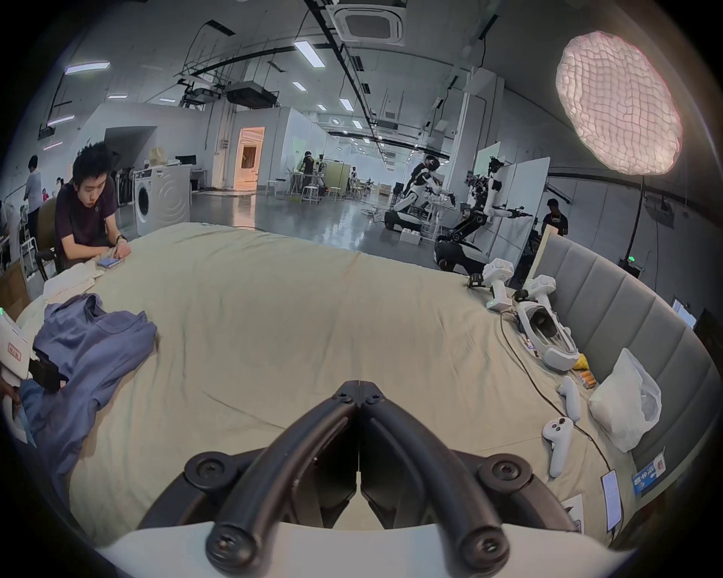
5000 millimeters — is point 513,236 closer than that to the camera? Write 1 for yes and 0 for no. -> 1
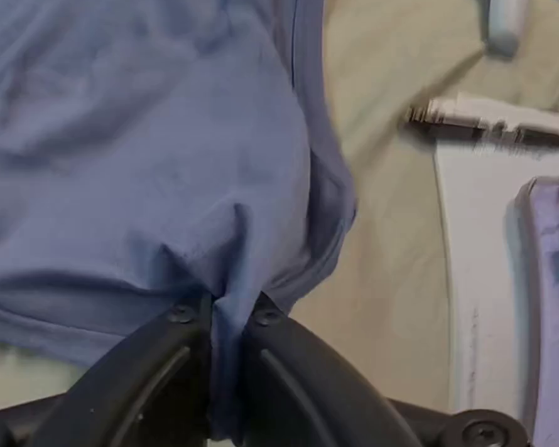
100 millimeters — is point 466,150 closer than that to the camera? Write 1 for yes and 0 for no. -> 0
